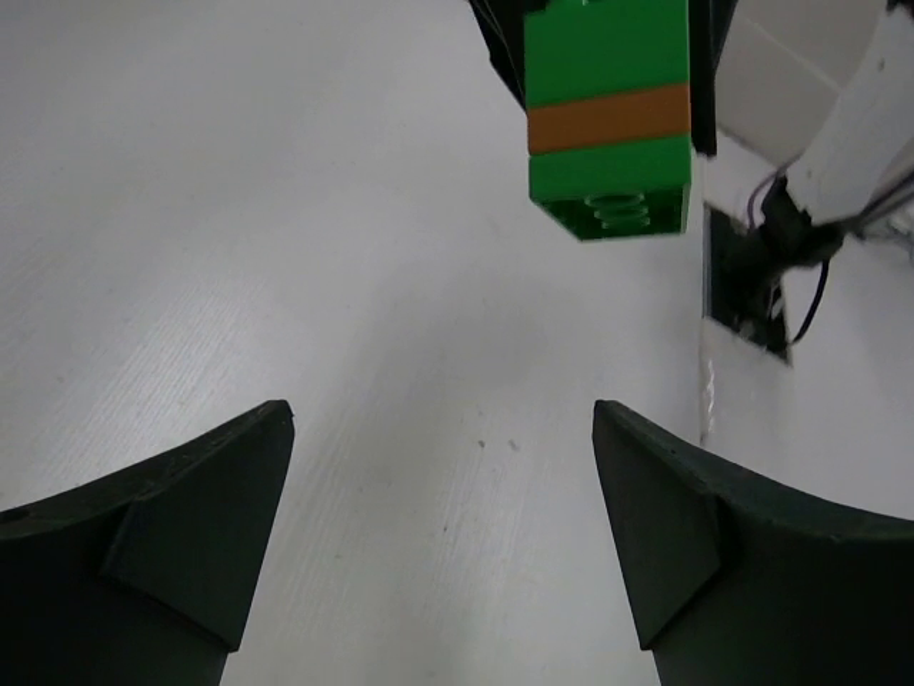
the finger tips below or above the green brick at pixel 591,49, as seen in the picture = below
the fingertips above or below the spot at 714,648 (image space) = above
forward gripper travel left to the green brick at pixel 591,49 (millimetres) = 32
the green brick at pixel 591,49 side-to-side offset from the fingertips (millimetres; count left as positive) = -31
